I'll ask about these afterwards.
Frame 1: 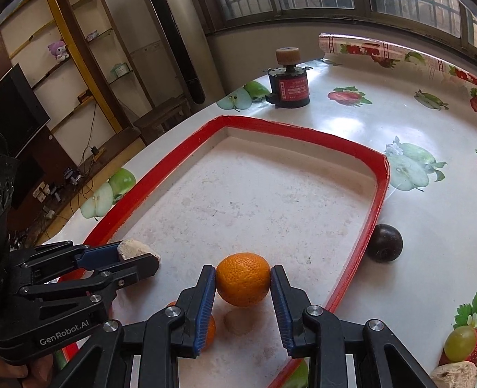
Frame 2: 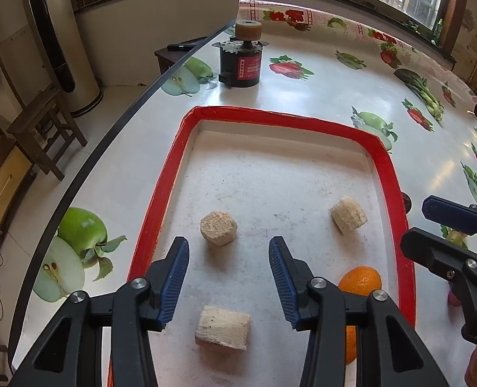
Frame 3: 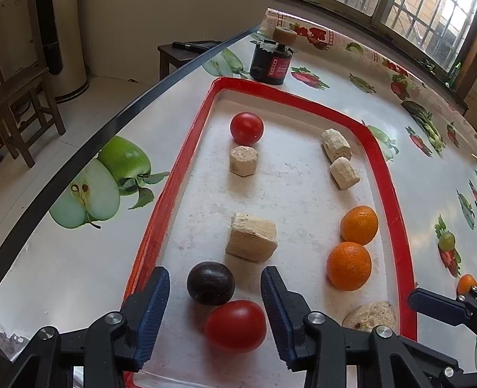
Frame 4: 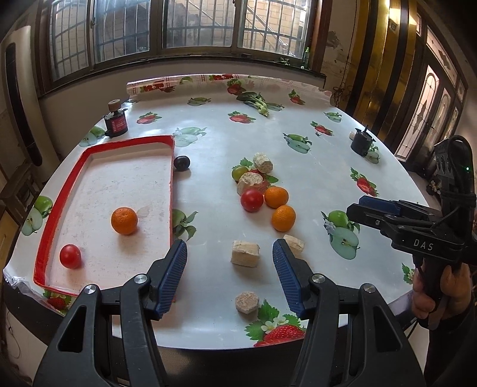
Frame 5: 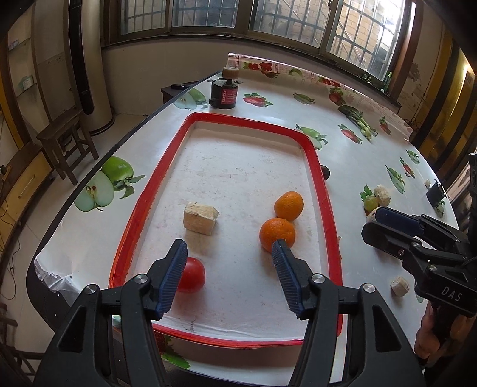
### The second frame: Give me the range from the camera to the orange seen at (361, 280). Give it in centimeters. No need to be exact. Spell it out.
Twelve centimetres.

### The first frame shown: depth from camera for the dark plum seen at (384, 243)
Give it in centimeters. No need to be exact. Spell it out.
Eleven centimetres.

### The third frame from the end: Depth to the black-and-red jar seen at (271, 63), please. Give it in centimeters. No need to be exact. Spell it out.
Thirty-one centimetres.

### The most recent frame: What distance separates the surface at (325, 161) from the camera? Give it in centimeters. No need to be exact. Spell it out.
Thirty centimetres.

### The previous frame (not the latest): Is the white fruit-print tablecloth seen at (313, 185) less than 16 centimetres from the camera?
No.

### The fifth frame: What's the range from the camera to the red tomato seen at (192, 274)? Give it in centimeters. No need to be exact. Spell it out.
Thirteen centimetres.

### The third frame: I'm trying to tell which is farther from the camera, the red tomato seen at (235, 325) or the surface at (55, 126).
The surface at (55, 126).

